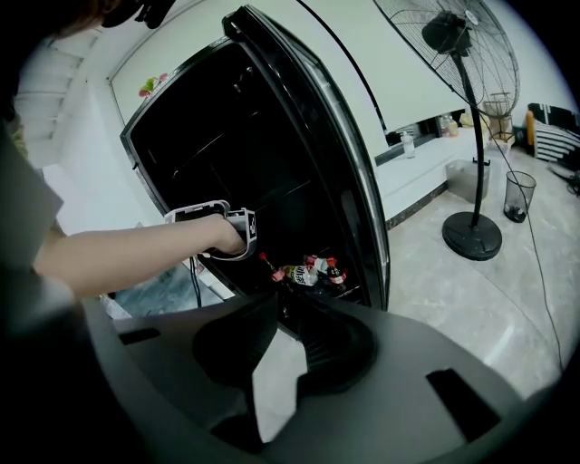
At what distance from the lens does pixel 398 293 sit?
54.6cm

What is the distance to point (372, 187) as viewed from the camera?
49.5cm

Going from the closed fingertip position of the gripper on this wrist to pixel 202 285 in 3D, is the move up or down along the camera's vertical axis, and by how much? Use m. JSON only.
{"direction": "down", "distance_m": 0.404}

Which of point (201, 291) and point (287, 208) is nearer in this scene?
point (287, 208)

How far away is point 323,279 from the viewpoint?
0.56 metres

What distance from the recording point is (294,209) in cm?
59.6

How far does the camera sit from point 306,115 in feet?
0.58

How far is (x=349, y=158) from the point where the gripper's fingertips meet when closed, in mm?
206

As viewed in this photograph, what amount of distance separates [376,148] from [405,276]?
0.90m

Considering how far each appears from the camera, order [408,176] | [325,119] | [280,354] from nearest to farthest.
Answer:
[325,119]
[280,354]
[408,176]

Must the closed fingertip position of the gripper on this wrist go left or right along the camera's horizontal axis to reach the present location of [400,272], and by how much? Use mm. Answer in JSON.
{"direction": "right", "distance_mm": 622}

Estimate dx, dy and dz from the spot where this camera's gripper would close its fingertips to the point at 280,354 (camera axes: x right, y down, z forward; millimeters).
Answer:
(-38, 545, 397)

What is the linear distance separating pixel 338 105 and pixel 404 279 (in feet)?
2.80

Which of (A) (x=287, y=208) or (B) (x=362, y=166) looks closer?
(B) (x=362, y=166)

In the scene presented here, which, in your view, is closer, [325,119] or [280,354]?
[325,119]

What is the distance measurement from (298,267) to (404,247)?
711 millimetres

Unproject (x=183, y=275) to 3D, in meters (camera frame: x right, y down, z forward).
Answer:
(-0.758, 0.344, 0.799)

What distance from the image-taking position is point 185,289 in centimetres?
75.6

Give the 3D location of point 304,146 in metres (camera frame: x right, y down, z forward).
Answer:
(0.027, -0.149, 0.227)

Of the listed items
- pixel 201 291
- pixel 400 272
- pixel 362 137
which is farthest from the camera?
pixel 201 291

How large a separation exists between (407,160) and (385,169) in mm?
211

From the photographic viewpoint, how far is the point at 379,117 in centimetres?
73.5

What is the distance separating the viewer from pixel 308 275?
0.54m

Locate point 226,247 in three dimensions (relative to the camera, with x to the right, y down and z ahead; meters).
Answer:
(-0.104, 0.033, 0.209)

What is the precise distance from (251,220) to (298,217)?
403mm

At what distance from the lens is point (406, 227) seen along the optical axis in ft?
2.72

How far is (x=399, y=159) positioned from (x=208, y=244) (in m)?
1.36
